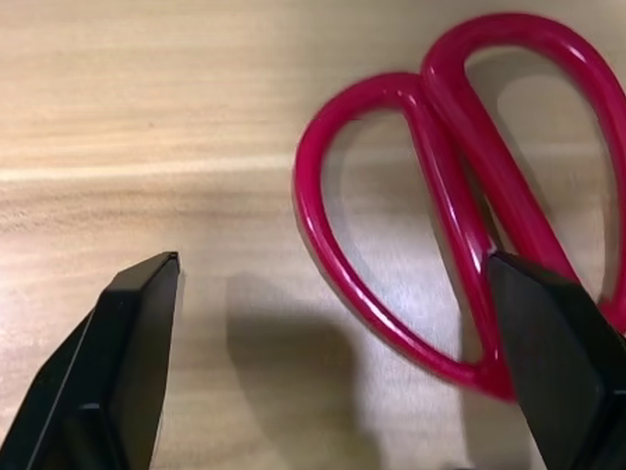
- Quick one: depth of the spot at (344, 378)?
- That's 146 mm.
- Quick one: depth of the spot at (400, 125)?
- That's 157 mm.
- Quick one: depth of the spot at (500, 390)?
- That's 136 mm.
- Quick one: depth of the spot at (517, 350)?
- That's 109 mm.
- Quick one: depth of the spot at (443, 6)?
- That's 161 mm.
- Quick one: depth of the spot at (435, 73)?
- That's 148 mm.
